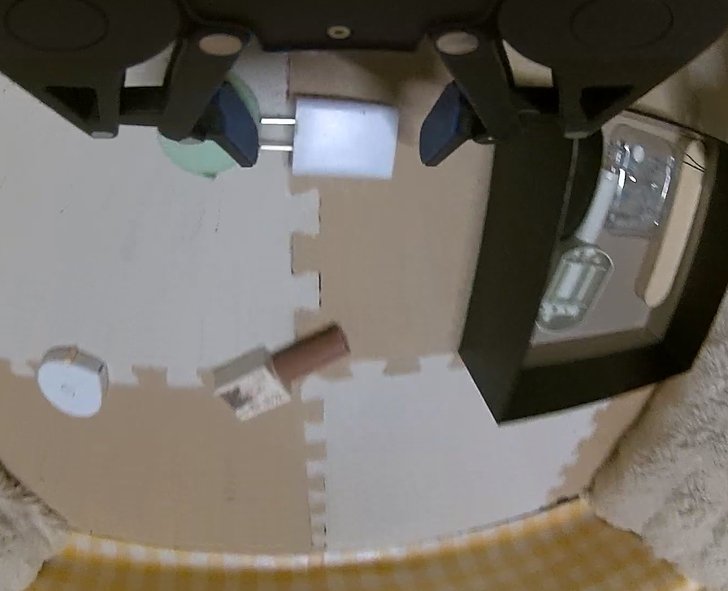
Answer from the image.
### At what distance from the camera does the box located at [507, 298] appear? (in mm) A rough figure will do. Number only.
201

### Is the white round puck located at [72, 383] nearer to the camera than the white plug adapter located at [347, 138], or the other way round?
white plug adapter

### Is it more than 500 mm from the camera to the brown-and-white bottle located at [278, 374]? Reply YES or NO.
NO

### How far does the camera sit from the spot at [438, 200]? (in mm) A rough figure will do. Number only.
213

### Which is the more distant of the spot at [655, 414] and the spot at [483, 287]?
spot at [655, 414]

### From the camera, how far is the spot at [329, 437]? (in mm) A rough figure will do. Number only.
295

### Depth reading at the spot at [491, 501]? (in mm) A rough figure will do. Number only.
402

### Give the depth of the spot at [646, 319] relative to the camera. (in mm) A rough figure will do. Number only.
294

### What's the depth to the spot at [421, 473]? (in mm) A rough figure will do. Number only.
341

